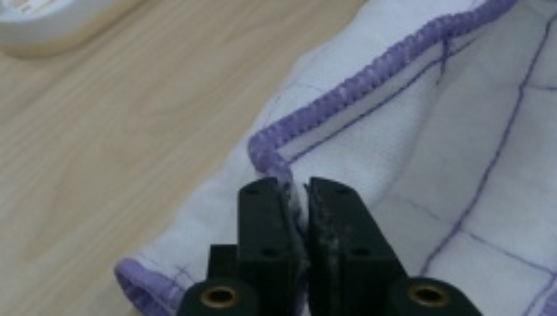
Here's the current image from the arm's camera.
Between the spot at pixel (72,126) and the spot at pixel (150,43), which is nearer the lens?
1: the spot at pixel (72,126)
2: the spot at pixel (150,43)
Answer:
1
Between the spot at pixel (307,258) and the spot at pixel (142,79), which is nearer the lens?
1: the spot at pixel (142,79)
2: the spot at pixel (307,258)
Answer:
2
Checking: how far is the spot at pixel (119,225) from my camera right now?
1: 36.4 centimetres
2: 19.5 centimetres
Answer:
2
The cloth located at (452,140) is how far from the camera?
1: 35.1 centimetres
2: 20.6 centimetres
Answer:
2
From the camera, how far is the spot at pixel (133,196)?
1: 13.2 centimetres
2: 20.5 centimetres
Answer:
2
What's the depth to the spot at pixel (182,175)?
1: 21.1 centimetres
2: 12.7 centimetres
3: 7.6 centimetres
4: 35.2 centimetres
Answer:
1
